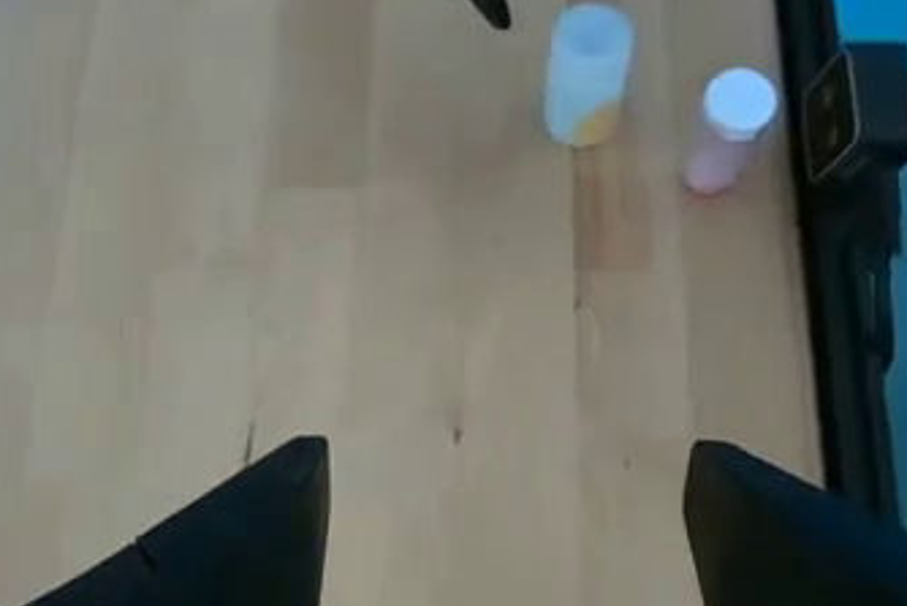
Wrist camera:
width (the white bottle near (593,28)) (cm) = 3.0
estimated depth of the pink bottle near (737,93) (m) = 0.332
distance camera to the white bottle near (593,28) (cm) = 34.6
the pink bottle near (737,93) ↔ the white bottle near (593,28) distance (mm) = 61
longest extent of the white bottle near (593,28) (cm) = 6.2
